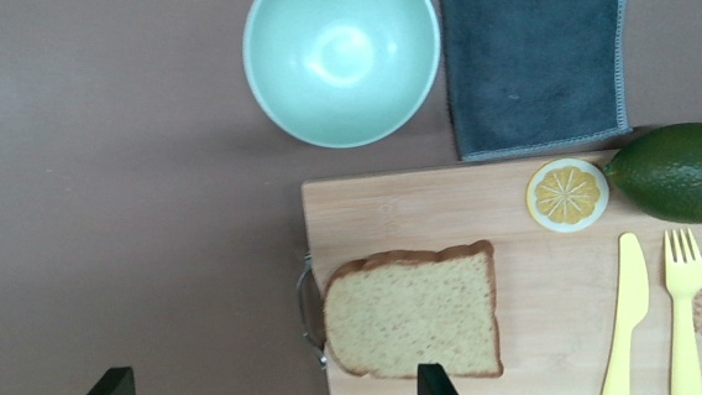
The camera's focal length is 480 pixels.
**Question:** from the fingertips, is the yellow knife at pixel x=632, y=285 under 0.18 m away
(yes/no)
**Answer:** no

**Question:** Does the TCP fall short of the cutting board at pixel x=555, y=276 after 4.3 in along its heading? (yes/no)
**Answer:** yes

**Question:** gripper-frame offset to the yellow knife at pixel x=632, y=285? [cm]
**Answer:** 26.8 cm to the right, 3.4 cm down, 20.6 cm forward

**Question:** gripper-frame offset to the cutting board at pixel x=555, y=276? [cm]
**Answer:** 21.2 cm to the right, 3.0 cm down, 21.7 cm forward

